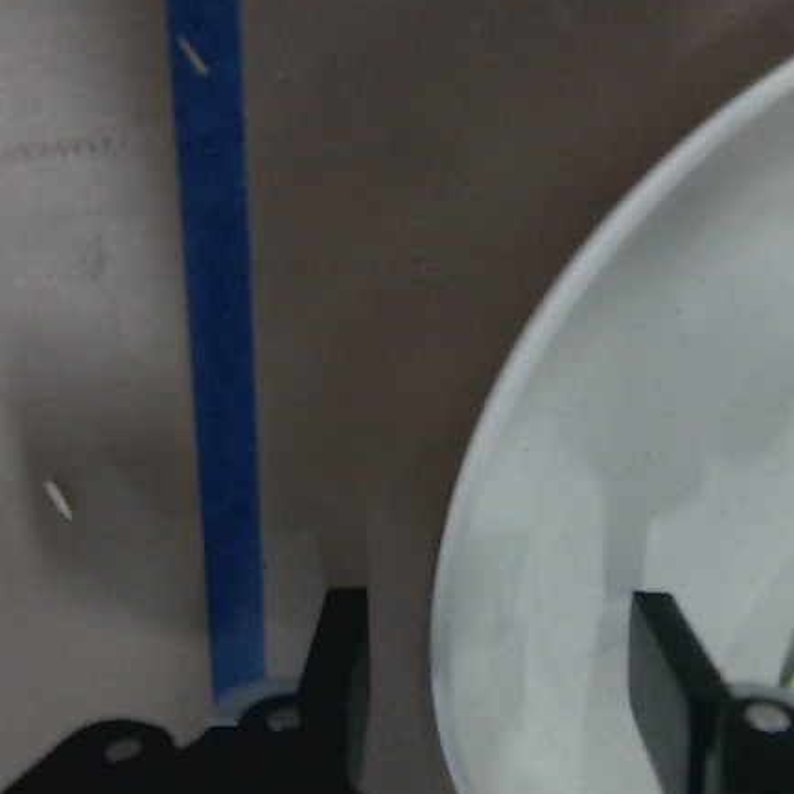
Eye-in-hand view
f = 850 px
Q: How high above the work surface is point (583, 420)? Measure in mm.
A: 16 mm
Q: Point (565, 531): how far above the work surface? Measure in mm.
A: 17 mm
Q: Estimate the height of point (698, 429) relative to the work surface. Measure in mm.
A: 15 mm
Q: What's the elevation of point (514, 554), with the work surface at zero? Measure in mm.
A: 18 mm
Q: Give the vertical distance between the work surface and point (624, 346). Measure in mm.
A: 16 mm
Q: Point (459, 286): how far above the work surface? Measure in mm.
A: 0 mm
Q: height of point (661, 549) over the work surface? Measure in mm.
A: 16 mm
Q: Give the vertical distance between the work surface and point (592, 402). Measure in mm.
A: 16 mm
